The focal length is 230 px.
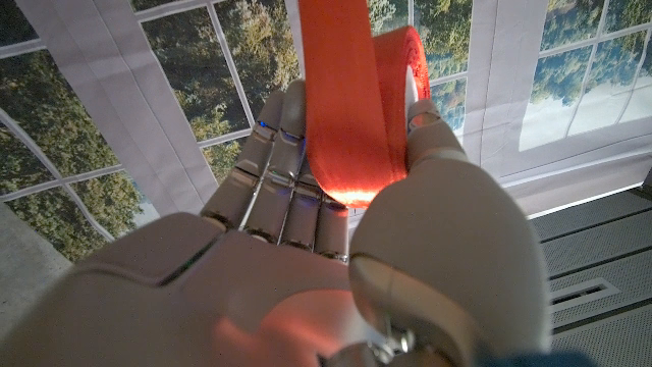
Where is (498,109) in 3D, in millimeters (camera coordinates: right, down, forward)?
(380, -170, 512)

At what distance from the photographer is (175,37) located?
14.78 inches

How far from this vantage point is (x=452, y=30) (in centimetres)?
43.0

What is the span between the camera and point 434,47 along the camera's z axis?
0.439 meters

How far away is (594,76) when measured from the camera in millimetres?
507

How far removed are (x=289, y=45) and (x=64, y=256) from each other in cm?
68.1

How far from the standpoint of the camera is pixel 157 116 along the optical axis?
0.426 meters

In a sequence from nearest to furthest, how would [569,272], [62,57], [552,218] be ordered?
1. [62,57]
2. [569,272]
3. [552,218]

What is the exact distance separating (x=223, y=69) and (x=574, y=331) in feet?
5.284

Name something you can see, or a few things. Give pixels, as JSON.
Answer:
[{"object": "ribbon", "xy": [350, 112]}]

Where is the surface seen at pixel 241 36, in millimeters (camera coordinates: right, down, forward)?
(-151, -244, 387)

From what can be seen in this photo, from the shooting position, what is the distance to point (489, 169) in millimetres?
580

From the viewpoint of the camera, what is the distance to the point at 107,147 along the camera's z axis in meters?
0.437

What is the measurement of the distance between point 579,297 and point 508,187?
99.4cm

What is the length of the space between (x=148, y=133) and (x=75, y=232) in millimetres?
299

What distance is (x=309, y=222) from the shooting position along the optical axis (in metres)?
0.112

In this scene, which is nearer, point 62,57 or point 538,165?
point 62,57

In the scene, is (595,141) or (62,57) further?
(595,141)
